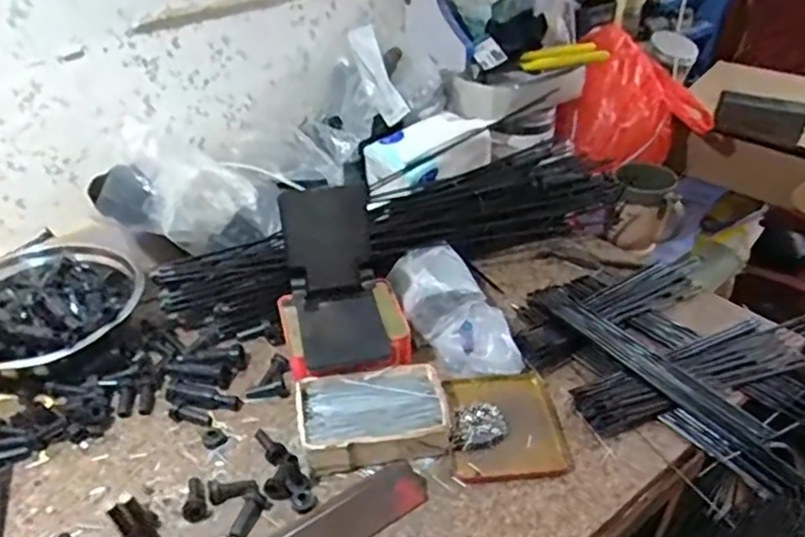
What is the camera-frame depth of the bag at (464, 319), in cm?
67.4
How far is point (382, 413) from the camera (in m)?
0.558
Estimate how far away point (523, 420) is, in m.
0.580
